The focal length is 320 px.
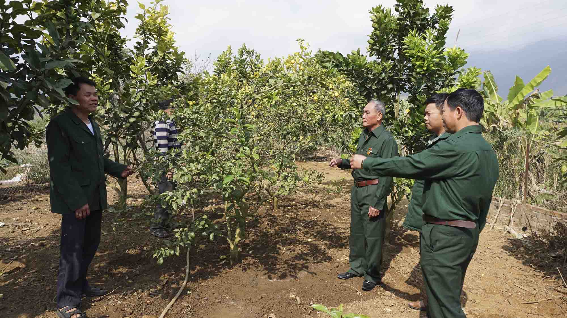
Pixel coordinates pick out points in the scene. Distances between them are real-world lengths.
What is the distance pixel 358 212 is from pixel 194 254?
1.94m

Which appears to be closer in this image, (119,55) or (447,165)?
(447,165)

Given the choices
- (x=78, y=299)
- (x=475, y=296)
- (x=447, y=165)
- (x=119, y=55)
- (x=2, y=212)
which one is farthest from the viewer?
(x=2, y=212)

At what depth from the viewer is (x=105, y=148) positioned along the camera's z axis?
3.73 m

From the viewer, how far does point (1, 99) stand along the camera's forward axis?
2141 millimetres

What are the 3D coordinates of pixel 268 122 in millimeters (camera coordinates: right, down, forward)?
(-217, -527, 4738)

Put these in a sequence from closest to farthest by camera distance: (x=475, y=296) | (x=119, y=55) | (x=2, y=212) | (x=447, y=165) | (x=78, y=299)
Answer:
(x=447, y=165) < (x=78, y=299) < (x=475, y=296) < (x=119, y=55) < (x=2, y=212)

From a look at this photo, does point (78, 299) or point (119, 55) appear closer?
point (78, 299)

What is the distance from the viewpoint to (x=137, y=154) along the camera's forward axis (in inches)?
414

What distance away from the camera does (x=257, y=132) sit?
12.5 feet

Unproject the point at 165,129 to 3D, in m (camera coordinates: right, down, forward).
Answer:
(-1.51, -0.38, 4.18)

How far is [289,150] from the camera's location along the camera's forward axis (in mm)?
3771

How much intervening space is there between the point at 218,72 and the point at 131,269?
315 centimetres

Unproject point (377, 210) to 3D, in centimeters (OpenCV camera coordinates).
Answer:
(95, 52, 326)

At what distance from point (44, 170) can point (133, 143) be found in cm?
487

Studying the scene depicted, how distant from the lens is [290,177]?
3.29 metres

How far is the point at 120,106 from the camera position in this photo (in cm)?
328

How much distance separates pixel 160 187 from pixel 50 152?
186cm

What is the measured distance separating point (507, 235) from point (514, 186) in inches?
44.2

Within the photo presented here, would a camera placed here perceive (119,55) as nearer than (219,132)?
No

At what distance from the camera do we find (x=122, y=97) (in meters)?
3.42

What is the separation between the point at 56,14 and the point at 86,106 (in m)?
0.77

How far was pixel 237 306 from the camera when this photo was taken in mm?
2887
